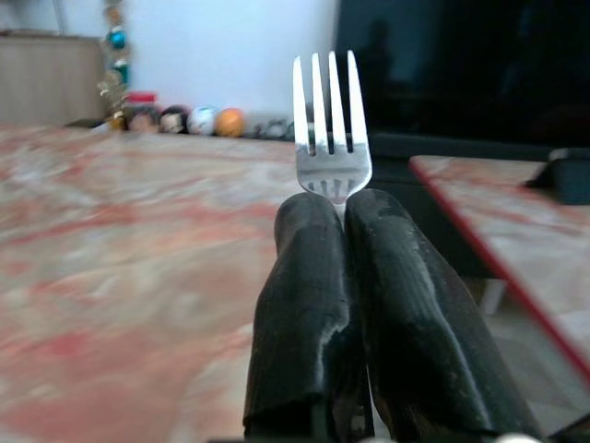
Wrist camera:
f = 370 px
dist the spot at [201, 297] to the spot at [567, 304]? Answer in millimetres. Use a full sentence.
A straight line from the spot at [201, 297] to the spot at [567, 304] would be 326 mm long.
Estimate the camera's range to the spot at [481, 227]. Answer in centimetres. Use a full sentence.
From the viewpoint of this photo, the spot at [481, 227] is 47.2 cm away.
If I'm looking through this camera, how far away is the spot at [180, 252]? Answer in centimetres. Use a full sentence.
From the viewpoint of this photo, the spot at [180, 252] is 36.8 cm away.
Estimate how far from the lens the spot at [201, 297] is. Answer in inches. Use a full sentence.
In camera coordinates, the spot at [201, 297] has a depth of 12.0 in.
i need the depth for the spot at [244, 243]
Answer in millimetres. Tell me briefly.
The spot at [244, 243] is at a depth of 396 mm.
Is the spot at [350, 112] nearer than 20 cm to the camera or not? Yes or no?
Yes
